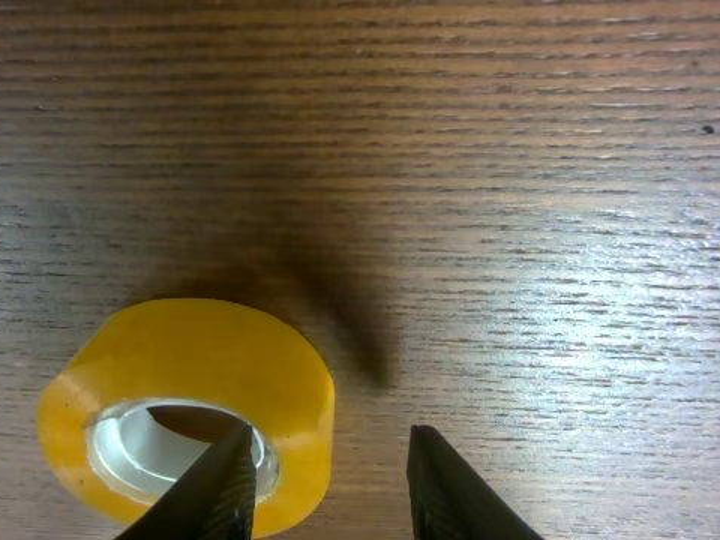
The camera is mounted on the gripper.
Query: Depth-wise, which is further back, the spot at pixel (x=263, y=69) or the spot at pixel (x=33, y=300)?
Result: spot at pixel (x=33, y=300)
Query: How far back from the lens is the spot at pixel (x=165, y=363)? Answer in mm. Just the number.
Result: 86
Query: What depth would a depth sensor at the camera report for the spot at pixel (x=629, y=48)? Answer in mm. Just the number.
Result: 78
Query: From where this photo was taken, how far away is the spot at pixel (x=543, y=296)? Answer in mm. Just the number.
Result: 98
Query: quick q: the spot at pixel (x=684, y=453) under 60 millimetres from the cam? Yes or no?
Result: No
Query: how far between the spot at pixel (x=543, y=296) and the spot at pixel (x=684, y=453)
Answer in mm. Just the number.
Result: 57
